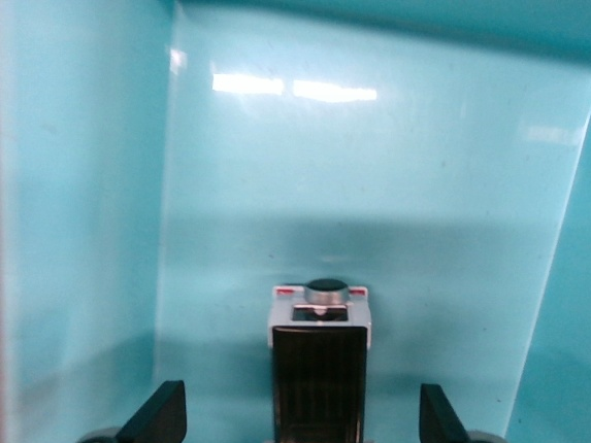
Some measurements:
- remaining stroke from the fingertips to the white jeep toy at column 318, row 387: 1.3 cm
